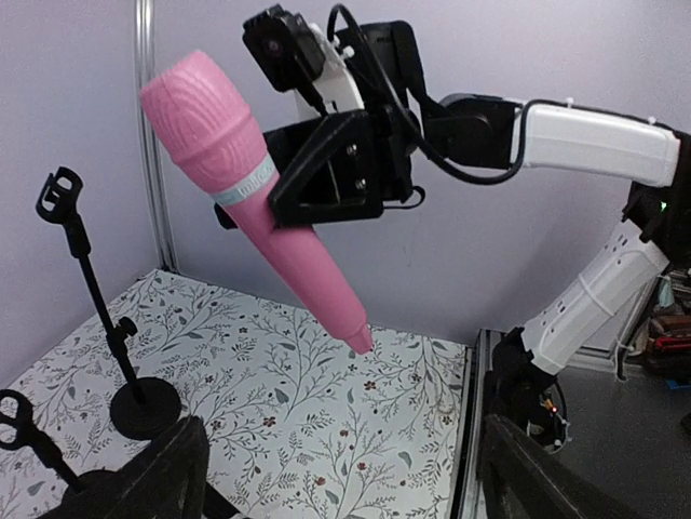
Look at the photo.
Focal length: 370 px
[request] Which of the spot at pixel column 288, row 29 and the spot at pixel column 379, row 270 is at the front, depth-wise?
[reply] spot at pixel column 288, row 29
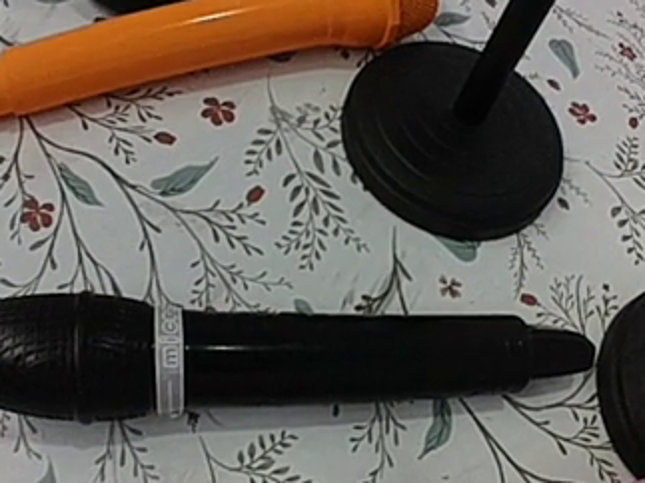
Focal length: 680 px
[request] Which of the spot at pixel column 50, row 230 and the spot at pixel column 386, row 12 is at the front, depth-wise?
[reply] spot at pixel column 50, row 230
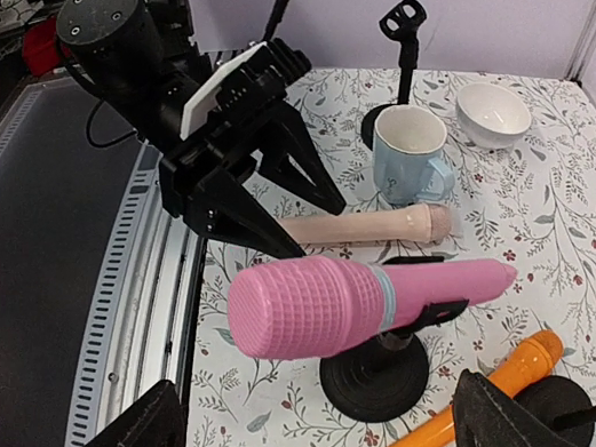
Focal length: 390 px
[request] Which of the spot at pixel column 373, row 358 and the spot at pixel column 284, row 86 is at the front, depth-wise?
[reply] spot at pixel column 284, row 86
